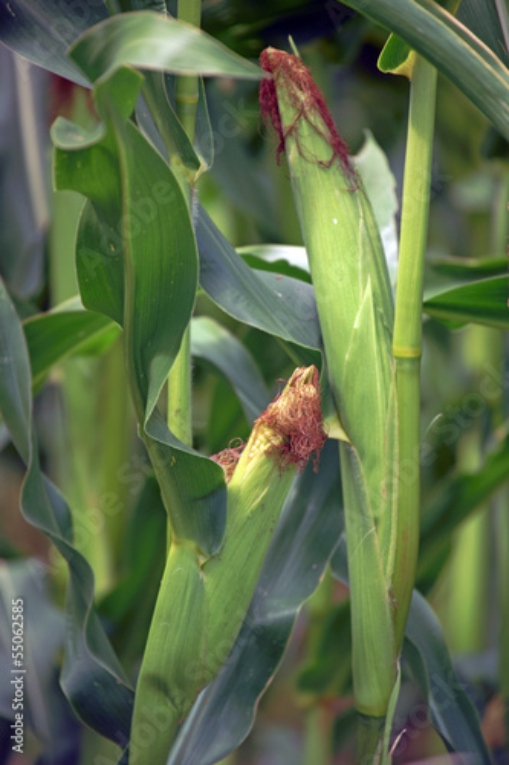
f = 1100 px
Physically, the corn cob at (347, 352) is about 30.0 cm in length.
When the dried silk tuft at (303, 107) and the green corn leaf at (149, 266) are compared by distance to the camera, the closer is the green corn leaf.
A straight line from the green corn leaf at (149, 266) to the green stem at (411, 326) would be 13.3 cm long.
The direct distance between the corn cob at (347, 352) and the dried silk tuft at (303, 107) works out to 11.4 cm.
